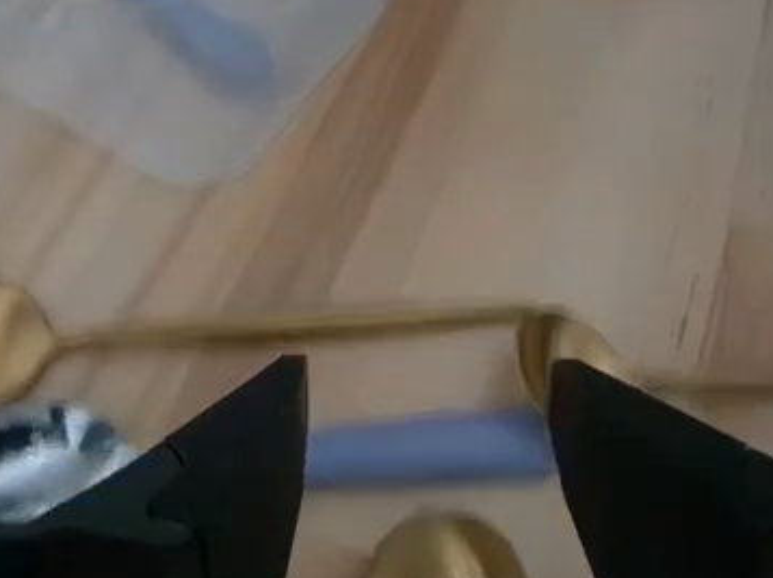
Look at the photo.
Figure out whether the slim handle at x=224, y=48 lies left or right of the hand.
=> left
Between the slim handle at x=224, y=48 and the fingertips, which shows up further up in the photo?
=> the slim handle at x=224, y=48
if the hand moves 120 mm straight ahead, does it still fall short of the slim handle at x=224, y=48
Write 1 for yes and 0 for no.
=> 1
